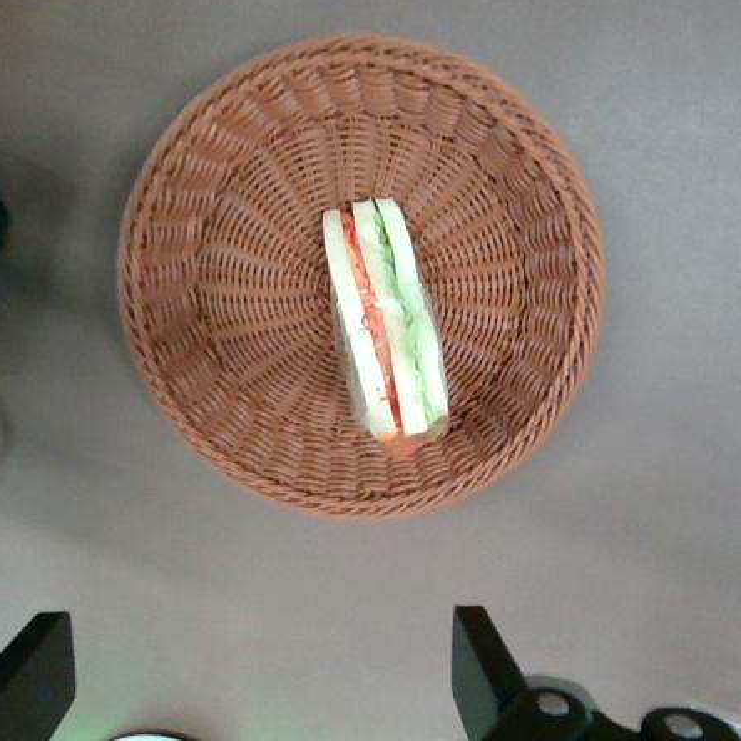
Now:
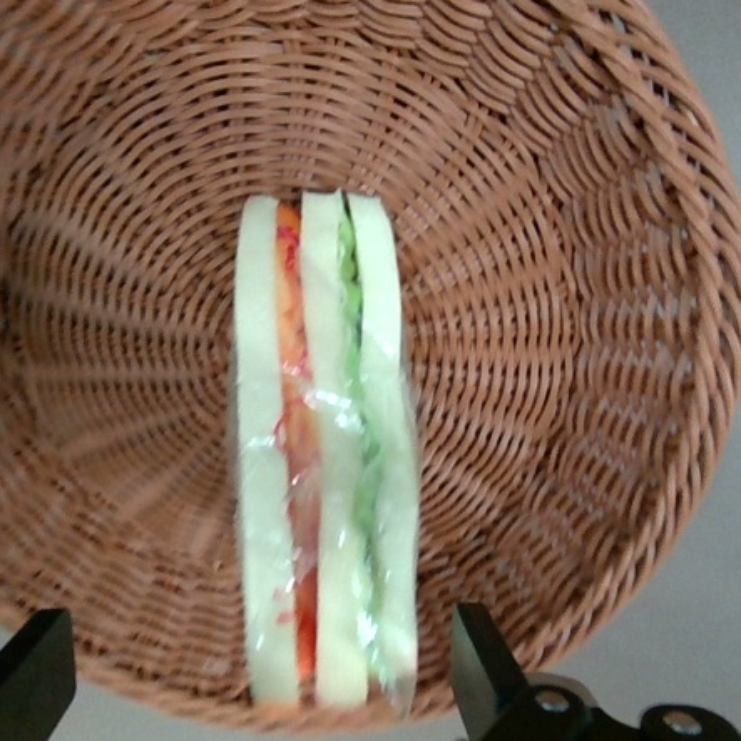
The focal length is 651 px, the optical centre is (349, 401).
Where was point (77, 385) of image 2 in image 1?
[244, 336]
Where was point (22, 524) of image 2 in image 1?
[228, 421]
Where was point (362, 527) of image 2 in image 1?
[412, 355]
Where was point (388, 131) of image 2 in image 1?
[390, 160]
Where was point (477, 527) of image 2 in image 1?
[489, 378]
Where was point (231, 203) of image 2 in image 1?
[315, 216]
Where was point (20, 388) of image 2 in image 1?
[212, 346]
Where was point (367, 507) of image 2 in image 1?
[412, 346]
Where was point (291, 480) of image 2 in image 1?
[374, 342]
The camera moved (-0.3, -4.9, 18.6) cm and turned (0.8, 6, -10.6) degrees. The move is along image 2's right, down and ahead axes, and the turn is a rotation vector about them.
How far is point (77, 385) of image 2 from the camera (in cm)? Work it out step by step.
In image 1: (244, 336)
Lens distortion: small
With the camera's turn undone = (244, 336) rotated by (-0.8, -6, 10.6) degrees = (187, 319)
Parallax in x = 187 − 77 = 110 px
Pixels from centre = 187 − 349 = -162 px
Depth = (focal length × move right − pixels from centre × move ahead) ÷ parallax = (651 × (-0.3) − (-162) × 18.6) ÷ 110 = (-195.3 − (-3013.2)) ÷ 110 = 2817.9 ÷ 110 = 25.6 cm
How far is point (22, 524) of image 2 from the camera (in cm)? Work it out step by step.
In image 1: (228, 421)
Lens distortion: small
With the camera's turn undone = (228, 421) rotated by (-0.8, -6, 10.6) degrees = (154, 401)
Parallax in x = 154 − 22 = 132 px
Pixels from centre = 154 − 349 = -195 px
Depth = (focal length × move right − pixels from centre × move ahead) ÷ parallax = (651 × (-0.3) − (-195) × 18.6) ÷ 132 = (-195.3 − (-3627)) ÷ 132 = 3431.7 ÷ 132 = 26.0 cm
